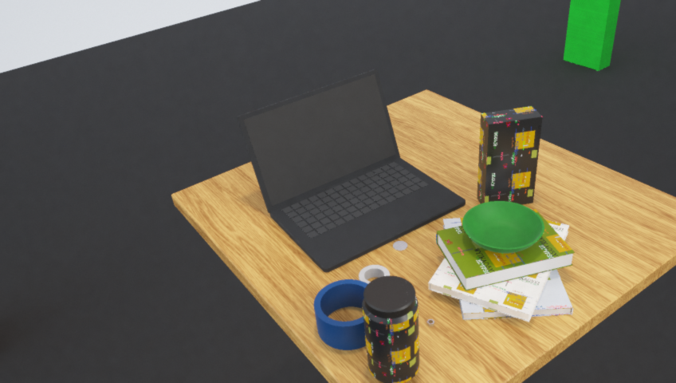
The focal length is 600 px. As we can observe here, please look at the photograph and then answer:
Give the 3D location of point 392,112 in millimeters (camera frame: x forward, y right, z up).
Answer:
(1441, 132, 190)

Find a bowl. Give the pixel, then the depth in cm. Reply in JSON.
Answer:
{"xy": [503, 227], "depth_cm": 94.9}

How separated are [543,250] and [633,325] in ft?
4.166

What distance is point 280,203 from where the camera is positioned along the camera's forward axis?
113.1 cm

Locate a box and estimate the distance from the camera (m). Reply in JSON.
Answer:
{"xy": [508, 155], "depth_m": 1.025}

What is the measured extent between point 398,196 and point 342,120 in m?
0.190

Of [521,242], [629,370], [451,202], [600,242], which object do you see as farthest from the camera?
[629,370]

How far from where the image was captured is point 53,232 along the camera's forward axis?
2.684m

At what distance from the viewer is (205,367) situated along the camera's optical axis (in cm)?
195.9

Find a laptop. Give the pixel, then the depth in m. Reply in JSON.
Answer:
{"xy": [339, 171], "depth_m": 1.182}

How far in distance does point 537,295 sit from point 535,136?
0.951ft

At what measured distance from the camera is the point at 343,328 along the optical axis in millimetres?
820

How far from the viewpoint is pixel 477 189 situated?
1.103m

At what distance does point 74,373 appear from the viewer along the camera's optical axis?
199.1 centimetres

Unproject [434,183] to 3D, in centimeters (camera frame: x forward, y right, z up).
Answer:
(115.2, 18.7, 1.6)

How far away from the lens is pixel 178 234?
258.0 cm

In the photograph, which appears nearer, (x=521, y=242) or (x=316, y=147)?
(x=521, y=242)

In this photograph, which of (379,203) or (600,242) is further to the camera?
(379,203)

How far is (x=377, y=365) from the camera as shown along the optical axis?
2.536 ft

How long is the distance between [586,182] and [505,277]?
359 millimetres
